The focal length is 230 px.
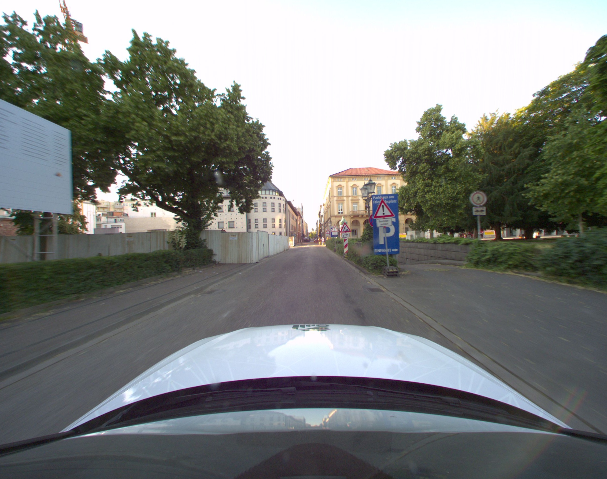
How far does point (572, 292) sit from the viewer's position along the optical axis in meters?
5.06

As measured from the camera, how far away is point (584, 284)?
554 centimetres

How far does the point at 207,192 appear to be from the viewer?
1542cm

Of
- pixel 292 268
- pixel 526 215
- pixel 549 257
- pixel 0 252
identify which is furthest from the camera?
pixel 526 215

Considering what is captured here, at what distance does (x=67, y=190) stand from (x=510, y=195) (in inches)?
1315

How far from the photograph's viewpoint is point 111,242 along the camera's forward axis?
1426 cm

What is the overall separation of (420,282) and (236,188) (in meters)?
14.2

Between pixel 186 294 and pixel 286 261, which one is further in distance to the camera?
pixel 286 261

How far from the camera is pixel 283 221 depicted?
178 feet

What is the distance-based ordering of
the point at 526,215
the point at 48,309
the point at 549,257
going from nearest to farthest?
the point at 48,309 → the point at 549,257 → the point at 526,215

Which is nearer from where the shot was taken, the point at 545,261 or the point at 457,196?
the point at 545,261

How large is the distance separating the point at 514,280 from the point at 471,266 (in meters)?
3.04

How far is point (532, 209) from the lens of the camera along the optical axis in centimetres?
2311

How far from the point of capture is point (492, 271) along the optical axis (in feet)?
26.2

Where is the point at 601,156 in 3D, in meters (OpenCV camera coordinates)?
(17.68, -4.85, 13.67)

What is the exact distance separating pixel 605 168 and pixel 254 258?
20054 millimetres

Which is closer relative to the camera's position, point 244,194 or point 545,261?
point 545,261

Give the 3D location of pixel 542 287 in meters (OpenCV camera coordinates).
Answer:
(5.84, 1.21, 5.65)

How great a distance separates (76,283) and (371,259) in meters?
9.45

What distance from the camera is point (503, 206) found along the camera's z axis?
961 inches

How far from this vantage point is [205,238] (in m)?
14.5

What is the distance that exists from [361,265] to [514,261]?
5.69 m

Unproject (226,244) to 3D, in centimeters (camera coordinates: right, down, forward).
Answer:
(-521, 38, 1452)
